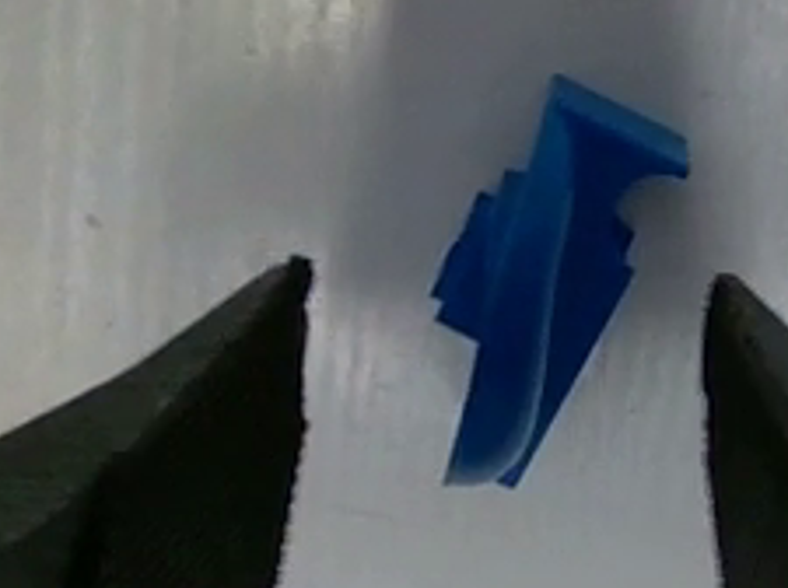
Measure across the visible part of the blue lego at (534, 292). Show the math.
Real size ≈ 2.2 cm
Edge pixels: (452, 249), (604, 329)
Apparent size = √((604 − 452)² + (329 − 249)²) = 172 px
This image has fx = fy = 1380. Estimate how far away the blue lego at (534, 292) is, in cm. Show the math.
Distance from the camera = focal length × real size ÷ apparent size = 1380 × 2.2 ÷ 172 = 17.7 cm
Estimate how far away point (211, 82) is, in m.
0.177
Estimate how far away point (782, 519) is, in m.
0.095
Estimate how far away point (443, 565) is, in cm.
19.3
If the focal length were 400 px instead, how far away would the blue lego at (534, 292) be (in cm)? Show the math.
Distance from the camera = focal length × real size ÷ apparent size = 400 × 2.2 ÷ 172 = 5.1 cm
